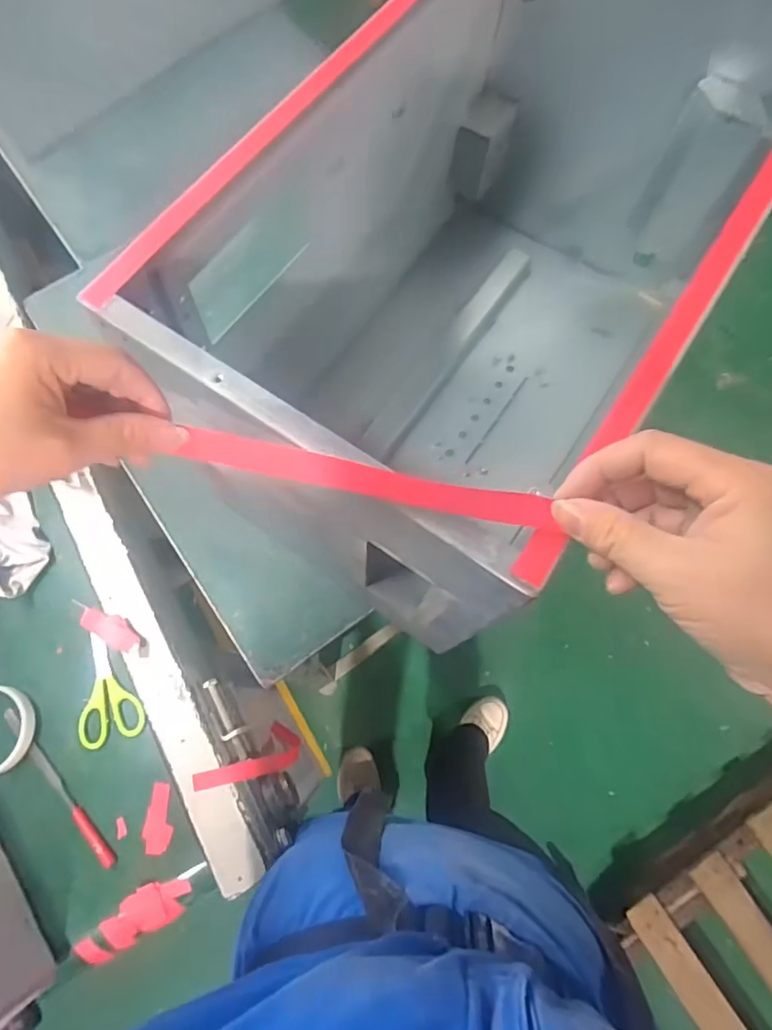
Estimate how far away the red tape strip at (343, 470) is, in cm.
25.2
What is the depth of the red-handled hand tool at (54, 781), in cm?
50.7
